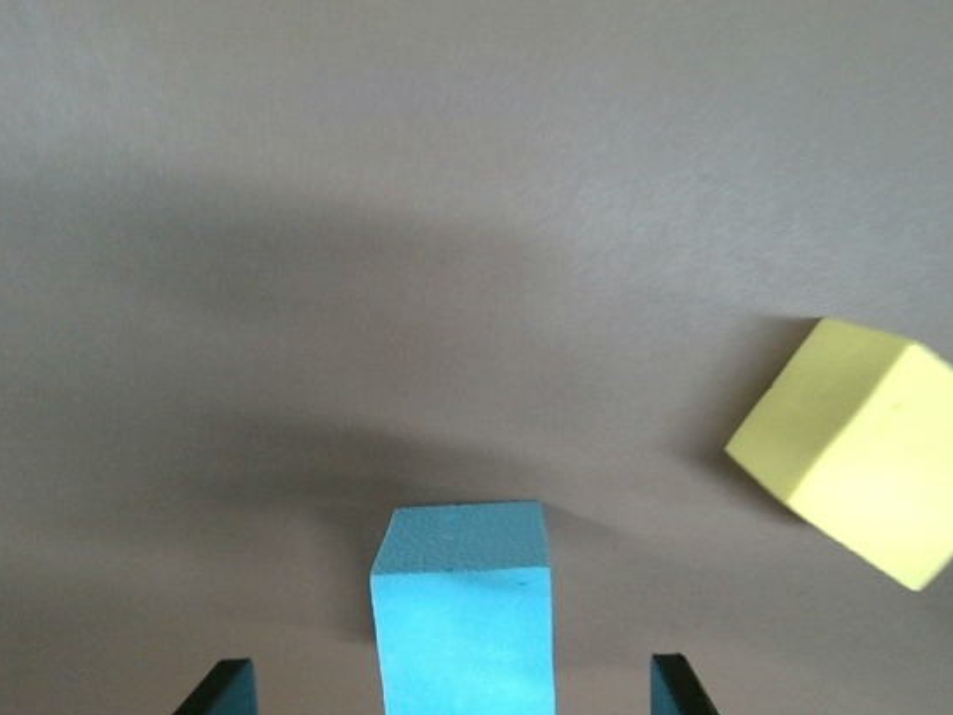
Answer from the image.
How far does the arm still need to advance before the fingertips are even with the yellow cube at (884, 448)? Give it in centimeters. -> About 4.5 cm
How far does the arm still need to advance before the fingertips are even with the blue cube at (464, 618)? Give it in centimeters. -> About 5.3 cm
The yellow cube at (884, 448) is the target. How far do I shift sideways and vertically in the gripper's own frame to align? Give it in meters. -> Right: 0.129 m, then up: 0.046 m
